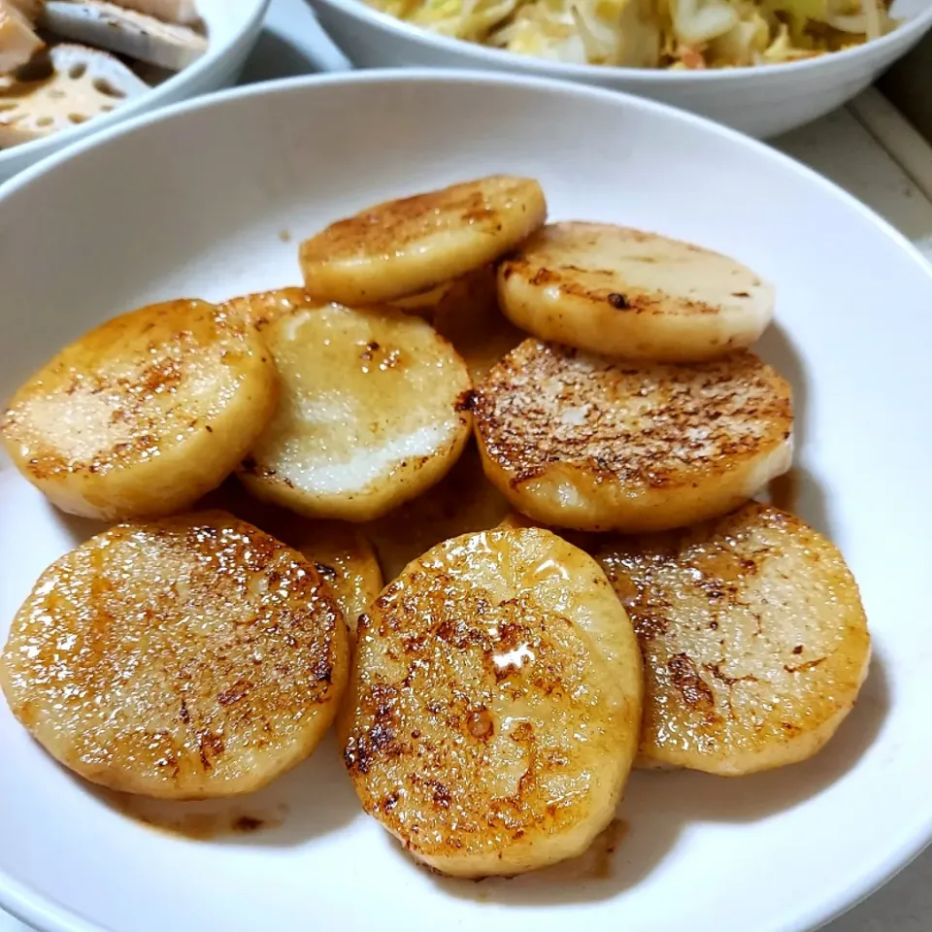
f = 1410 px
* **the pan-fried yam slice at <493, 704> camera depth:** 242 millimeters
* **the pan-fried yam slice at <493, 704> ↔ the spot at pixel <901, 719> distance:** 72 millimeters
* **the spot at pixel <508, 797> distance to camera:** 234 millimeters
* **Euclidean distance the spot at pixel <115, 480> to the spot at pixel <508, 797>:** 95 millimeters
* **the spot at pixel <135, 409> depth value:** 274 millimeters
